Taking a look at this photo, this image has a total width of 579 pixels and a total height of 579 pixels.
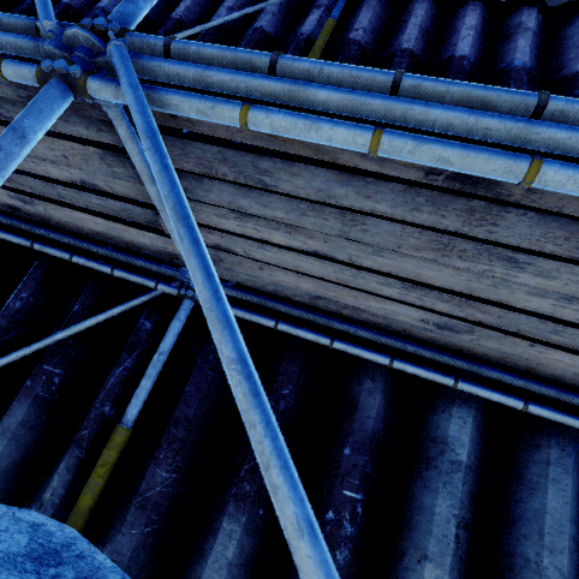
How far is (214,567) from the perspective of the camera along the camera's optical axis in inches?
74.6

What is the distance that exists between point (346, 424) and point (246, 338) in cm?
83

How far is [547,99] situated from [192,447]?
2.21 metres

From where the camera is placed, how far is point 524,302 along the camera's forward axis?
1.63 meters

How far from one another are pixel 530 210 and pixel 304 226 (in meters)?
0.79

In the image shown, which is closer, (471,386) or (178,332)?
(471,386)

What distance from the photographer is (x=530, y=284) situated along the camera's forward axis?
1.51 m

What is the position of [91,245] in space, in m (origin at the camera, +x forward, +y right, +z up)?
(2.65, -1.42, 0.31)

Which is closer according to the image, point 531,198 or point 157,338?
point 531,198

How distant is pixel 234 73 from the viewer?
109cm

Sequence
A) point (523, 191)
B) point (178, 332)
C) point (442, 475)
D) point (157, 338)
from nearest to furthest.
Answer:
1. point (523, 191)
2. point (442, 475)
3. point (178, 332)
4. point (157, 338)

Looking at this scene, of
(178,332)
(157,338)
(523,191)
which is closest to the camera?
(523,191)

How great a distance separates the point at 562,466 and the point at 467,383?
61 cm

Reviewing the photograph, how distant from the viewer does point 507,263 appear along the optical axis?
145 cm

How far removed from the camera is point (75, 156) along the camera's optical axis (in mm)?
1805

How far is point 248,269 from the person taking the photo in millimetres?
2177

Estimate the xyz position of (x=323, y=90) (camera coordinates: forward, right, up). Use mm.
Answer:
(1041, 86, 528)

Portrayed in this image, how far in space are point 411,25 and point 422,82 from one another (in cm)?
362

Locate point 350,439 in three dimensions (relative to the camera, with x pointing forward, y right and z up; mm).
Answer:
(2170, 330, -839)

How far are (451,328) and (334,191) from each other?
101 centimetres

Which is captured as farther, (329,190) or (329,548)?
(329,548)

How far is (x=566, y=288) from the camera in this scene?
1.47m

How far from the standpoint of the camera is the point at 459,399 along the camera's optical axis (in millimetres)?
2263
